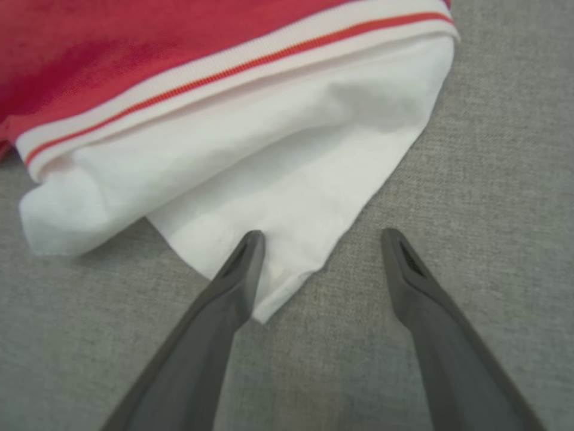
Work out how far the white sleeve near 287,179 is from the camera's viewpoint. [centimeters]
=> About 10.6 centimeters
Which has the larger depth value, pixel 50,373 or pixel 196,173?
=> Pixel 50,373
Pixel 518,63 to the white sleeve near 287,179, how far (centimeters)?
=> About 9.9 centimeters
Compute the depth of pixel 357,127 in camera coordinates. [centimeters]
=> About 10.2 centimeters
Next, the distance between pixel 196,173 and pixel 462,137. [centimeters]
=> About 9.2 centimeters
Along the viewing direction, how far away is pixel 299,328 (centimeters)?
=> About 9.8 centimeters
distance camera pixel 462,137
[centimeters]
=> About 10.0 centimeters
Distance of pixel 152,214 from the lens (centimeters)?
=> About 11.2 centimeters
